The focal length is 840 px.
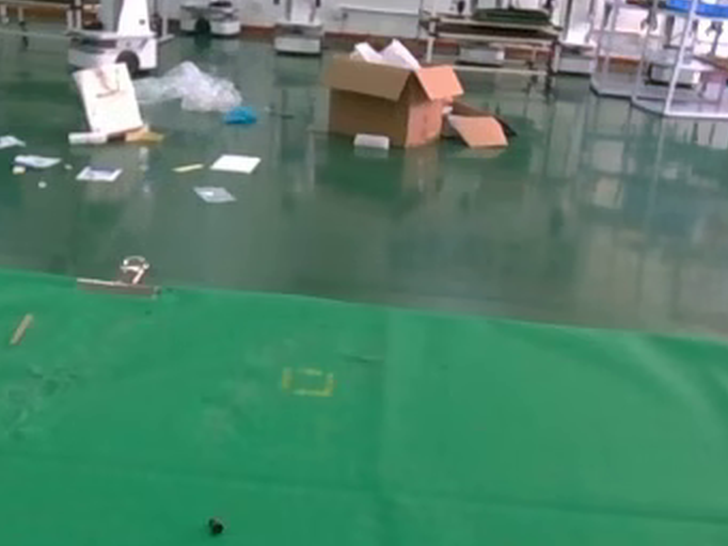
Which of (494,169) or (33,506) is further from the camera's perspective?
(494,169)

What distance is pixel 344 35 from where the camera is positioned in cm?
656.5

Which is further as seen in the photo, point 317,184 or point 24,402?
point 317,184

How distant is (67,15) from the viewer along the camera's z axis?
21.320 feet

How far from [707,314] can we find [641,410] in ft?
7.814

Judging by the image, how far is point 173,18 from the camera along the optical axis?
6.702 m

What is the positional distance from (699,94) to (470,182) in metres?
2.547

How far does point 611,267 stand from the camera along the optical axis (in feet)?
10.045

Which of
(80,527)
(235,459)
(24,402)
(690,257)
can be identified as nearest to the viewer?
(80,527)

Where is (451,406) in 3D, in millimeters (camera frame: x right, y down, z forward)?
(63, 97, 604)

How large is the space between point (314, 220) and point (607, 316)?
1.140 metres

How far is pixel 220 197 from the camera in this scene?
10.986 ft

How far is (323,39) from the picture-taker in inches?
256.50

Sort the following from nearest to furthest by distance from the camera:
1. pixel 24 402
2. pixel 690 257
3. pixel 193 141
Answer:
pixel 24 402
pixel 690 257
pixel 193 141

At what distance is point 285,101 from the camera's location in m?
4.955

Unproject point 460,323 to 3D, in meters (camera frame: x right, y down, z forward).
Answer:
(0.083, 0.044, 0.727)

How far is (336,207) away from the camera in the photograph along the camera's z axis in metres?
3.343

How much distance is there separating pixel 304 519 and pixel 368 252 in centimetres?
249.4

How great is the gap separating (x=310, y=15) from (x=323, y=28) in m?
0.140

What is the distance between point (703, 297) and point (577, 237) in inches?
22.31

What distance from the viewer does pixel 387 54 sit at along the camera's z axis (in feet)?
13.264

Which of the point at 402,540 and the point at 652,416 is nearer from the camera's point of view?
the point at 402,540

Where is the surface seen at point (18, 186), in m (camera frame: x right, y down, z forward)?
(-1.345, -0.335, 3.242)
